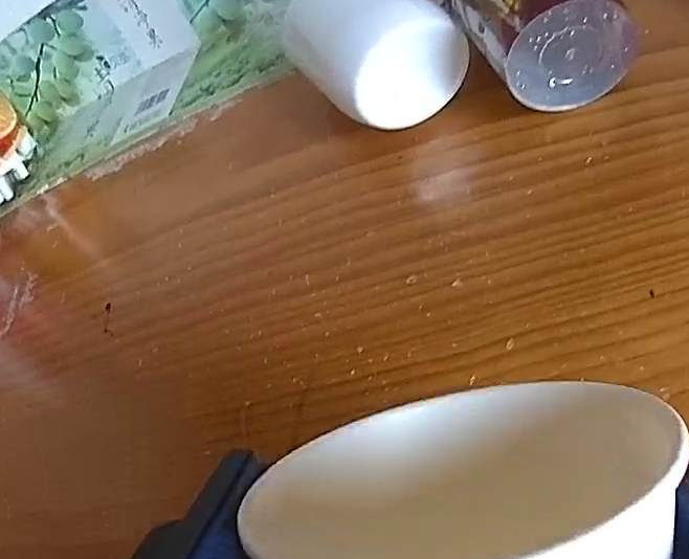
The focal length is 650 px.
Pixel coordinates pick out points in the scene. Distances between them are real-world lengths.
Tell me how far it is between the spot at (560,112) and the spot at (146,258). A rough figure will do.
The direct distance between the spot at (560,112) and the spot at (146,258) works out to 22 cm.
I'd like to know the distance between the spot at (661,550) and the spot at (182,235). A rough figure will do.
Going straight from the spot at (661,550) to the spot at (182,235) covers 28 cm.
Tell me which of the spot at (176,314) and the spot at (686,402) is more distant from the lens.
When the spot at (176,314) and the spot at (686,402) are compared by camera distance, the farther is the spot at (176,314).
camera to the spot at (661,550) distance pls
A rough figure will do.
The spot at (661,550) lies at roughly 8 cm from the camera.
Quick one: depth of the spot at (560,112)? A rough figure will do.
Looking through the camera, the spot at (560,112) is about 25 cm away.
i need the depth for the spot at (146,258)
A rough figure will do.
Looking through the camera, the spot at (146,258) is about 33 cm away.
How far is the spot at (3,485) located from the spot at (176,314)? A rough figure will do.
The actual distance between the spot at (3,485) and the spot at (176,314) is close to 13 cm.
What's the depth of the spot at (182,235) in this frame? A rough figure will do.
The spot at (182,235) has a depth from the camera of 33 cm.
